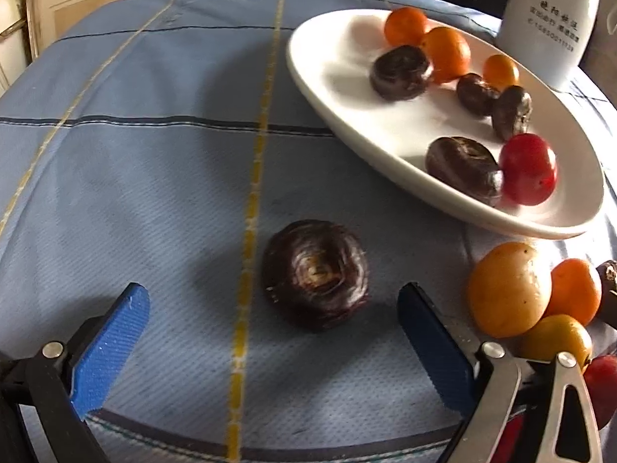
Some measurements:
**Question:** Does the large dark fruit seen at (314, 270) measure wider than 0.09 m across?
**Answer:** no

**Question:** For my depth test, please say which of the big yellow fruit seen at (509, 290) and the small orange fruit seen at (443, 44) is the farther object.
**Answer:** the small orange fruit

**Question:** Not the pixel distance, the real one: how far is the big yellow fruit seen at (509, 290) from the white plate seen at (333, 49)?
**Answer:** 0.205 m

